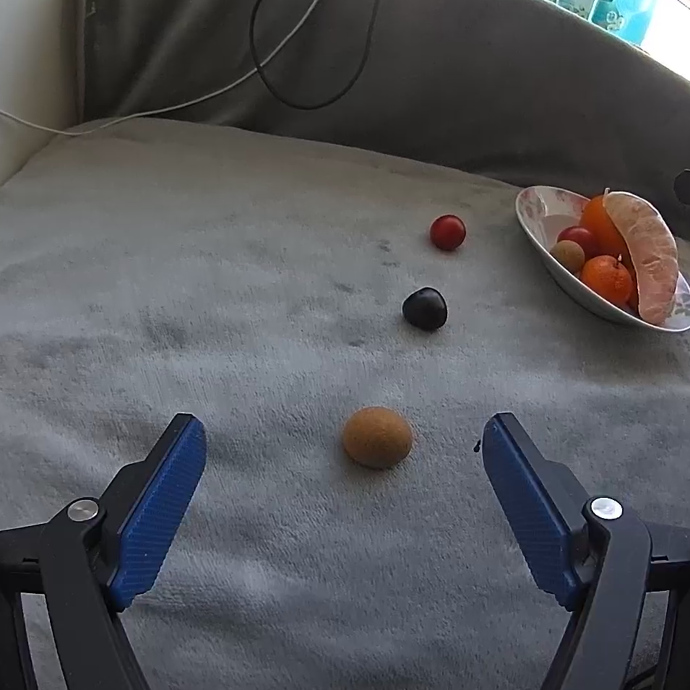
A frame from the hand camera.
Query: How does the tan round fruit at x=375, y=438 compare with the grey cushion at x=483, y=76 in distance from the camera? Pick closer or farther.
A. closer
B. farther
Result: A. closer
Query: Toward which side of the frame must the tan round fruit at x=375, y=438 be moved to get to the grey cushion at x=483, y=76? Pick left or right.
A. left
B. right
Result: B. right
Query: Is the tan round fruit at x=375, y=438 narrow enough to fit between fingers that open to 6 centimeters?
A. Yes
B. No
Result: A. Yes
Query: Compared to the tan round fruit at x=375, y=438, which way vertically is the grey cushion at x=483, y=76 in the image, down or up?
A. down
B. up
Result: B. up
